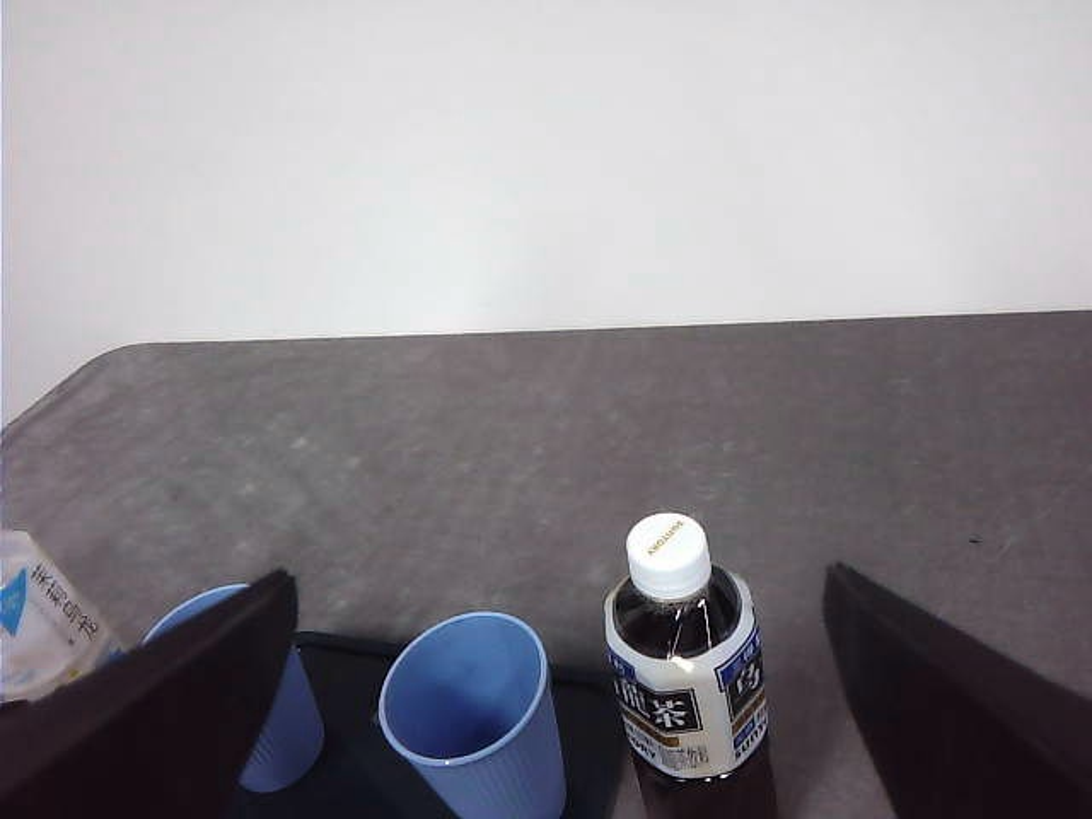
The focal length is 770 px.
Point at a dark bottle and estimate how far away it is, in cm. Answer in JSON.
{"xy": [683, 674], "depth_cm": 28.7}
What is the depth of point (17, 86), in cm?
81.9
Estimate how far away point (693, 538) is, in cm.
28.7
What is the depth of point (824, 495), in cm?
56.6
